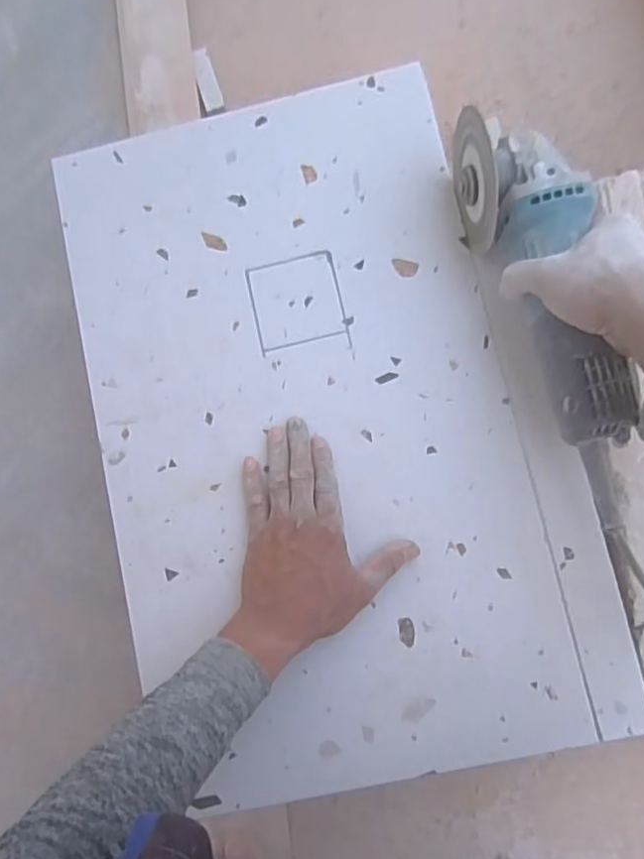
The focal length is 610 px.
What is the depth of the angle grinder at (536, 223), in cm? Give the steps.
Edge pixels: (497, 120), (579, 447)
Real size: about 26.0 cm
Apparent size = sqrt((579 - 497)^2 + (447 - 120)^2) = 337 px
Distance = focal length * real size / apparent size = 610 * 26.0 / 337 = 47.1 cm
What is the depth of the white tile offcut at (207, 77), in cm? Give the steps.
Edge pixels: (198, 48), (215, 114)
Real size: about 7.4 cm
Apparent size = sqrt((215 - 198)^2 + (114 - 48)^2) = 68 px
Distance = focal length * real size / apparent size = 610 * 7.4 / 68 = 66.4 cm
